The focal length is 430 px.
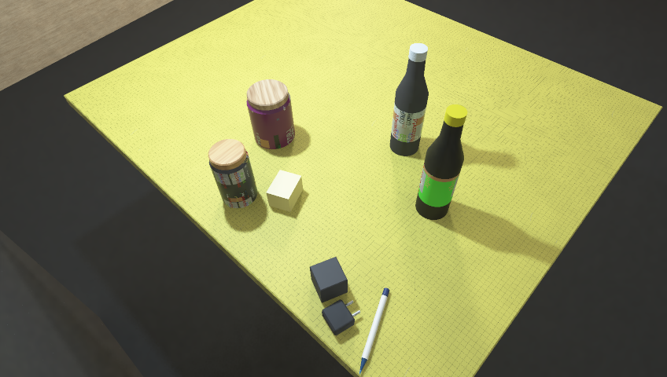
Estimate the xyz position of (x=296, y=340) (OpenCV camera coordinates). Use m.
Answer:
(-0.128, 0.520, 1.473)

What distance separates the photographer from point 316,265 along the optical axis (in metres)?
0.676

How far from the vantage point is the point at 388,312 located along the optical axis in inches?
26.43

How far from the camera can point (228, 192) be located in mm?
760

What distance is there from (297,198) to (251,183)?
0.094m

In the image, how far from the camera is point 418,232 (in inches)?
30.01

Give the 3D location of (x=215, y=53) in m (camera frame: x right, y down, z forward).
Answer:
(-0.305, -0.350, 1.120)

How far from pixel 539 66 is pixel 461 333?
72.9 centimetres

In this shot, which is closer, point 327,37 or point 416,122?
point 416,122

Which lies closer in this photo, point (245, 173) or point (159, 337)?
point (245, 173)

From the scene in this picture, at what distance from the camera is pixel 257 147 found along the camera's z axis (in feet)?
2.965

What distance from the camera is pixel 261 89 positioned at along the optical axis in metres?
0.831

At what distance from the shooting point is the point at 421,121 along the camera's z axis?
81.4cm

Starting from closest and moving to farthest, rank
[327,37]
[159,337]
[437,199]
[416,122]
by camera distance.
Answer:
[437,199], [416,122], [327,37], [159,337]

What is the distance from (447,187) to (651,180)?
5.491 feet

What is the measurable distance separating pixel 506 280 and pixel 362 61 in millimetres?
639

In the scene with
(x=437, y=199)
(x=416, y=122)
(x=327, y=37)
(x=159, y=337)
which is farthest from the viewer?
(x=159, y=337)

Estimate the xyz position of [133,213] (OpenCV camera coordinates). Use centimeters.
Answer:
(-84.9, 10.5, 182.7)

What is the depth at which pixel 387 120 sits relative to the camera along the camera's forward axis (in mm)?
946

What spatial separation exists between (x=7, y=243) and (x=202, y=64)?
0.647 m

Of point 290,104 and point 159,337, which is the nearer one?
point 290,104

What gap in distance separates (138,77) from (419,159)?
0.718 m

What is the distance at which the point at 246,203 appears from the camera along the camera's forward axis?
794mm
